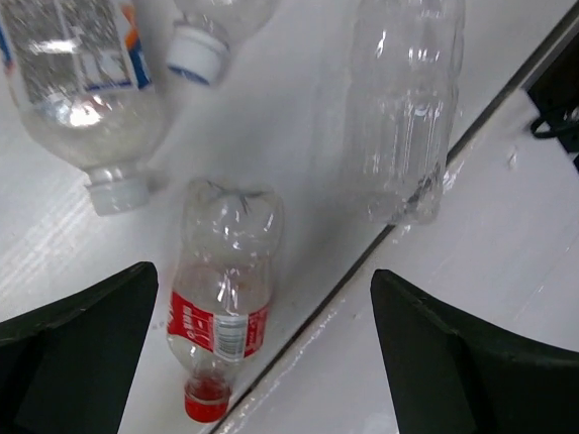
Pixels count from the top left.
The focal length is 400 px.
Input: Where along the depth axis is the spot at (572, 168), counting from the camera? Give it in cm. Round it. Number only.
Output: 34
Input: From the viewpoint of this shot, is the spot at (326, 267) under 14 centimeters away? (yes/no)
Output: No
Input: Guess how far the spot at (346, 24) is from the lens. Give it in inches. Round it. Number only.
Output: 11
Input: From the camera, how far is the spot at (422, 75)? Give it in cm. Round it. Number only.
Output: 25
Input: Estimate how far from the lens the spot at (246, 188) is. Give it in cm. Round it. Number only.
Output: 27
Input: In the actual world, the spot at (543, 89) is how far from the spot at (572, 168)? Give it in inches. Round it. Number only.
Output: 3
